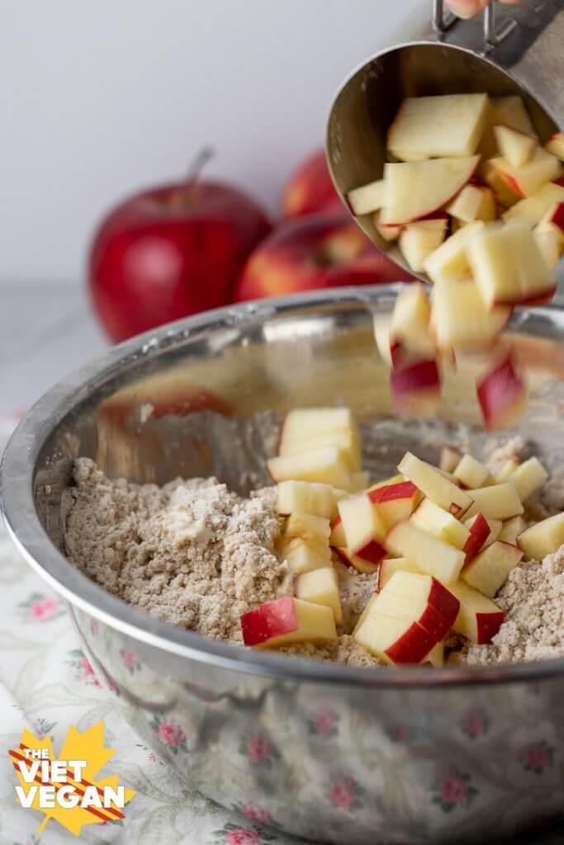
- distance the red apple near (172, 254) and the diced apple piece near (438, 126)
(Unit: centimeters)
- 25.1 cm
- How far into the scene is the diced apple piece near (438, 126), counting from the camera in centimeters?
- 50.6 cm
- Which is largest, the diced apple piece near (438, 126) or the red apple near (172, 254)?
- The red apple
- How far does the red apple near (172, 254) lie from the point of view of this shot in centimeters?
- 73.9 cm
